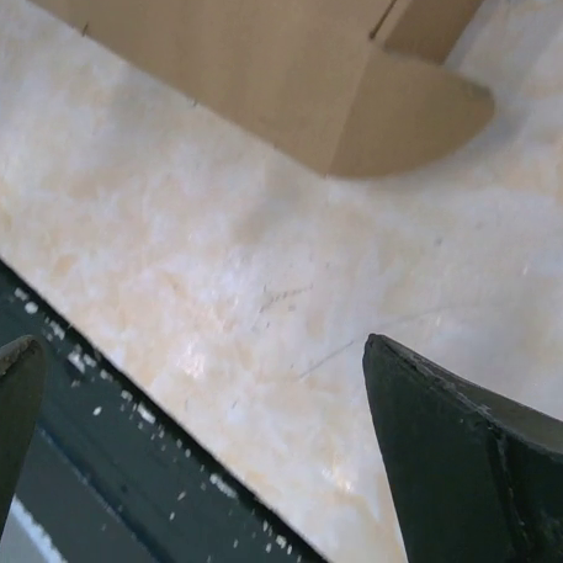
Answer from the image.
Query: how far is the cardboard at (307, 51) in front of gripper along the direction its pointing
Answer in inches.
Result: About 5.1 in
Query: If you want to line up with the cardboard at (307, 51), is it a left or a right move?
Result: Right
